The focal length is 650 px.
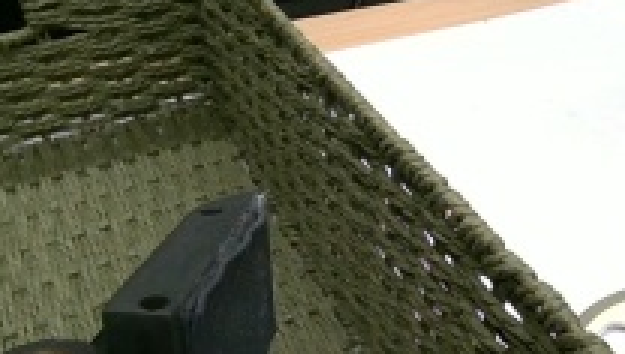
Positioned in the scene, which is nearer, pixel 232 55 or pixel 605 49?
pixel 232 55

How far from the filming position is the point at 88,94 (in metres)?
0.401

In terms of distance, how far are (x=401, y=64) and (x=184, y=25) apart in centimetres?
15.7

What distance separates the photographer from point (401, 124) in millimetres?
416

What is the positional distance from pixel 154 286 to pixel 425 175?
11.4 centimetres

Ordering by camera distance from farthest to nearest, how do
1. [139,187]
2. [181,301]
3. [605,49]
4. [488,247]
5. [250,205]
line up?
[605,49] > [139,187] > [488,247] > [250,205] > [181,301]

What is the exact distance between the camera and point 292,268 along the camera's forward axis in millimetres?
312

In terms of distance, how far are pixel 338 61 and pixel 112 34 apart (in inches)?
6.19

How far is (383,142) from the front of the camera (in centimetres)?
19.9

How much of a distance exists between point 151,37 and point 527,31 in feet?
0.938

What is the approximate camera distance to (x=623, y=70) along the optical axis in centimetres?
46.0

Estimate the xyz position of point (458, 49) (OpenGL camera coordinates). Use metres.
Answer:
(0.111, 0.096, -0.490)

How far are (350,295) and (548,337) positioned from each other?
12.8cm

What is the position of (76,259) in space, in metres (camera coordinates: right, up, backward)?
(-0.110, -0.040, -0.329)

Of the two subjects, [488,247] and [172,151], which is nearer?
[488,247]

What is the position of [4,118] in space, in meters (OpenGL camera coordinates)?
(-0.164, 0.030, -0.391)

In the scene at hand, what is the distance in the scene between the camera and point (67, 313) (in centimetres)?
30.2

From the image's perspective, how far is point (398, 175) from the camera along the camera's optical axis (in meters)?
0.197

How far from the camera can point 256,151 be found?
34.9cm

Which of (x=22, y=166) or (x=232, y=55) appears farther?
(x=22, y=166)

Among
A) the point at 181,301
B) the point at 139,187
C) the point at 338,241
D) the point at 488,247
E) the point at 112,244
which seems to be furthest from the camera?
the point at 139,187

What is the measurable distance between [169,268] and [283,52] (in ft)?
0.638

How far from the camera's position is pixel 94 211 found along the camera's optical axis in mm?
357
